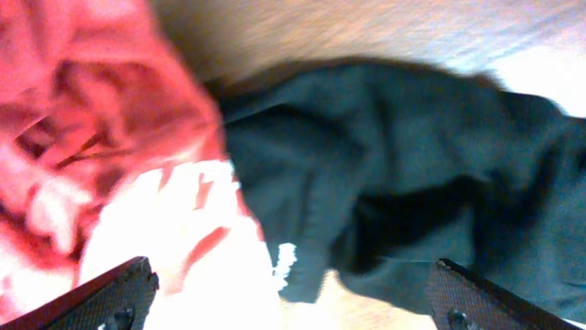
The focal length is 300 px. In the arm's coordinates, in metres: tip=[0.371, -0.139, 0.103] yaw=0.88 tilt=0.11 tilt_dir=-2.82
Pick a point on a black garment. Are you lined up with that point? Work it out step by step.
Black garment: at (409, 168)
Spot straight below the gripper: (305, 166)
Offset right in the image ≈ 0.065 m
Offset up in the image ≈ -0.003 m
Image right, in the arm's axes = (cos(yaw), sin(yaw)) = (cos(0.88), sin(0.88)) = (0.637, 0.771)
Image up, in the arm's axes = (-sin(yaw), cos(yaw)) = (-0.771, 0.637)
Move = offset right × image right + offset up × image up = 0.065 × (0.637, 0.771) + (-0.003) × (-0.771, 0.637) = (0.044, 0.048) m
Target = tip + move = (0.371, -0.139) + (0.044, 0.048) = (0.415, -0.091) m
Distance to move = √(0.044² + 0.048²) = 0.065 m
Lined up (within 0.02 m)? 0.065 ≥ 0.02, so no
